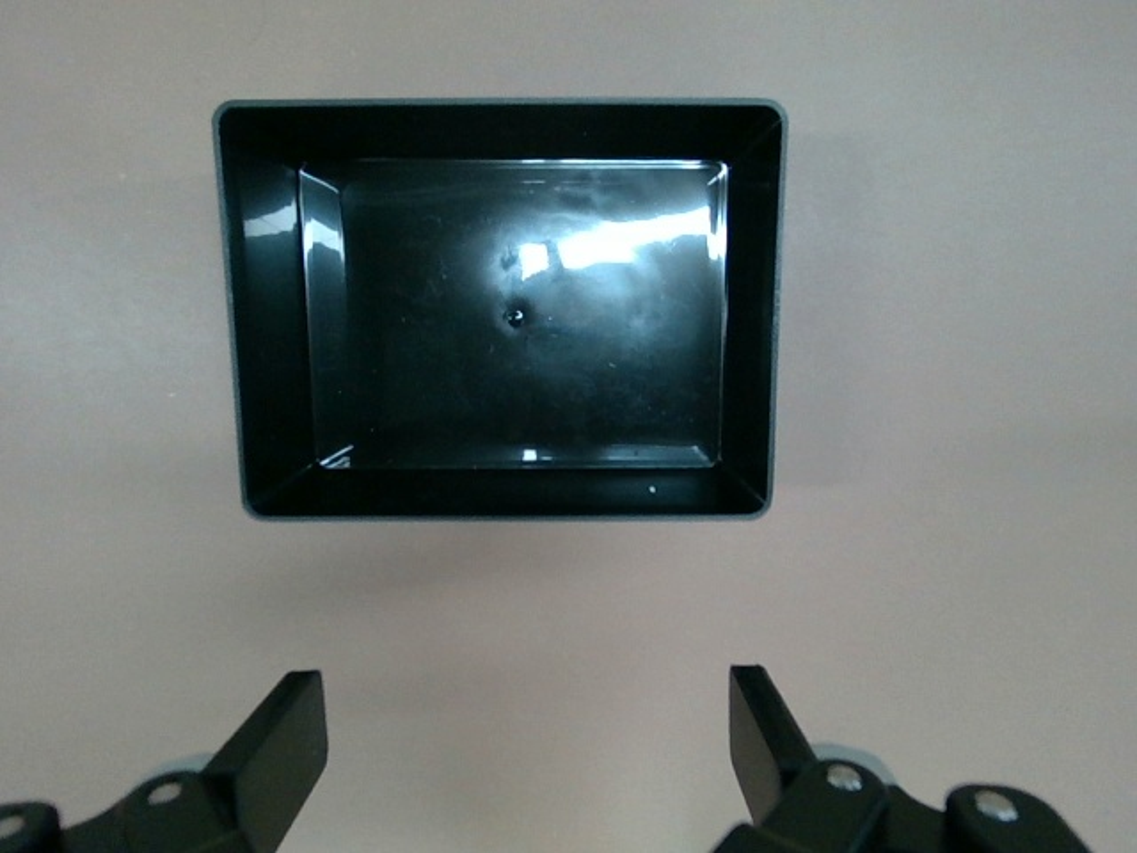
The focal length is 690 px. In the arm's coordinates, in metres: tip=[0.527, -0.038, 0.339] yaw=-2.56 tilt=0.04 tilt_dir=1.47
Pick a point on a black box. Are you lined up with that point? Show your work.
Black box: at (267, 320)
Where the gripper would land: (564, 442)
Offset right in the image ≈ -0.189 m
Offset up in the image ≈ 0.091 m
Image right, in the arm's axes = (cos(yaw), sin(yaw)) = (cos(-2.56), sin(-2.56)) = (-0.836, -0.549)
Image up, in the arm's axes = (-sin(yaw), cos(yaw)) = (0.549, -0.836)
Move = offset right · image right + offset up · image up = -0.189 · (-0.836, -0.549) + 0.091 · (0.549, -0.836) = (0.208, 0.028) m
Target = tip + move = (0.527, -0.038) + (0.208, 0.028) = (0.735, -0.010) m
Length of the move = √(0.208² + 0.028²) = 0.210 m
Lined up (within 0.02 m)? 0.210 ≥ 0.02, so no
